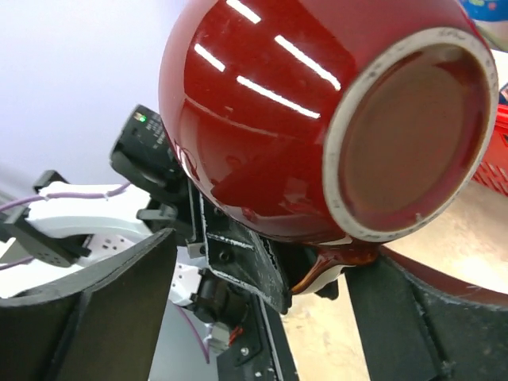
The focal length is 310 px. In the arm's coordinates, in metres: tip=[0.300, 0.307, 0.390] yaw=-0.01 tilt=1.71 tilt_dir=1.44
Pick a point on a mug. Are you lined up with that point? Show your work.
Mug: pixel (330, 122)
Spot straight below the gripper: (267, 240)
Gap right in the image ≈ 0.063 m
Gap up in the image ≈ -0.043 m, after correcting for the viewing angle (in raw pixels, the point is above the landing spot)
Image right, in the arm's axes = (cos(yaw), sin(yaw)) = (cos(-0.01), sin(-0.01)) = (1.000, -0.010)
Image up, in the arm's axes = (-sin(yaw), cos(yaw)) = (0.010, 1.000)
Move = gap right × image right + gap up × image up = 0.063 × (1.000, -0.010) + (-0.043) × (0.010, 1.000) = (0.063, -0.044) m
Goal = tip + move = (0.300, 0.307) + (0.063, -0.044) = (0.363, 0.263) m
Length of the move = √(0.063² + (-0.044)²) = 0.077 m
Lined up (within 0.02 m)? 0.077 ≥ 0.02, so no
